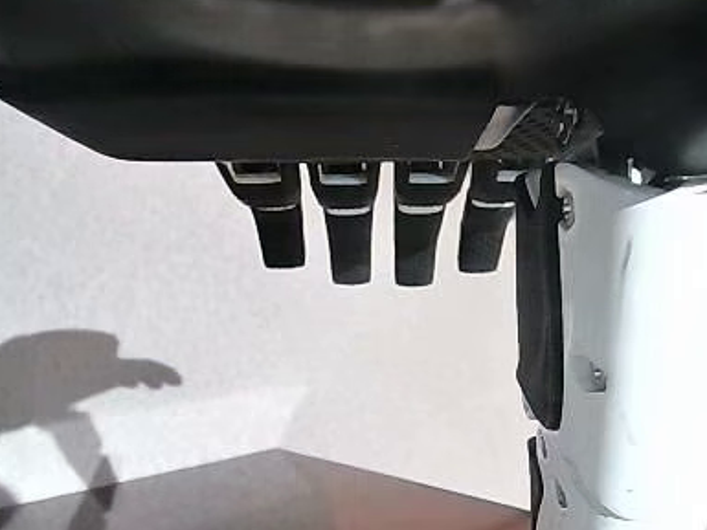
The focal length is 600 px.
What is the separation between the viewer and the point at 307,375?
66.3 cm

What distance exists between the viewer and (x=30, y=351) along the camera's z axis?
52.1 centimetres

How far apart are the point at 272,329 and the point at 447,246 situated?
30.2cm

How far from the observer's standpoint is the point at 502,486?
2.572 ft

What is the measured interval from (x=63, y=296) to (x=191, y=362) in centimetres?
13.0

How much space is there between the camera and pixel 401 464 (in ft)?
2.31

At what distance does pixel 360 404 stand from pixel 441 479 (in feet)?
0.51

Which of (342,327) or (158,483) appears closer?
(158,483)

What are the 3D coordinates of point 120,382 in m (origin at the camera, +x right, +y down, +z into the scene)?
(-0.215, 0.110, 0.553)

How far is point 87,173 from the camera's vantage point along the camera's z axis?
58.9 cm

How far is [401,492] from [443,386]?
38.0 centimetres

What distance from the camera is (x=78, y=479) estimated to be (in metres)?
0.51

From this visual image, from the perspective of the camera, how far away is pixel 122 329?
1.858 ft

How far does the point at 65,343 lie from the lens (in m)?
0.54

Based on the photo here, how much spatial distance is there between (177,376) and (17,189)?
218 millimetres

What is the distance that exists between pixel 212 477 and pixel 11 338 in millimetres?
206

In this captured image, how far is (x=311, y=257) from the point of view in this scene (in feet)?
2.32

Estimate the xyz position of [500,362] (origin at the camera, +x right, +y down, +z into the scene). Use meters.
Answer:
(0.214, 0.142, 0.845)

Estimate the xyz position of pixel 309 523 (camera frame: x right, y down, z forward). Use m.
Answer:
(-0.028, 0.163, 0.361)
